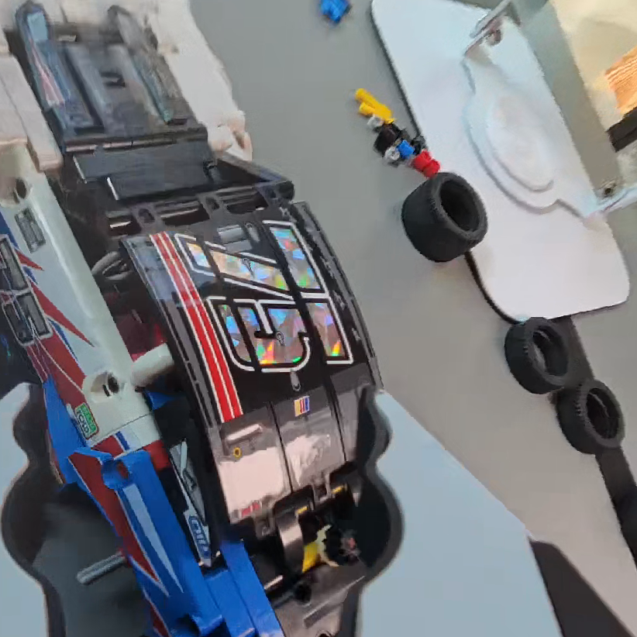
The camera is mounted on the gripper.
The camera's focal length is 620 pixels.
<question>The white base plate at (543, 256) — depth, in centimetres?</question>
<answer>43.9 cm</answer>
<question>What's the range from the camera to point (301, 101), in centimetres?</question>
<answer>35.8 cm</answer>
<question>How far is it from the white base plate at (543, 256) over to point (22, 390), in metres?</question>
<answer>0.379 m</answer>
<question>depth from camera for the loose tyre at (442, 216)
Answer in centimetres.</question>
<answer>35.3 cm</answer>
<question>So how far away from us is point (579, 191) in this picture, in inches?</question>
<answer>19.6 in</answer>
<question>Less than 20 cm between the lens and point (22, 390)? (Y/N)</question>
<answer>Y</answer>
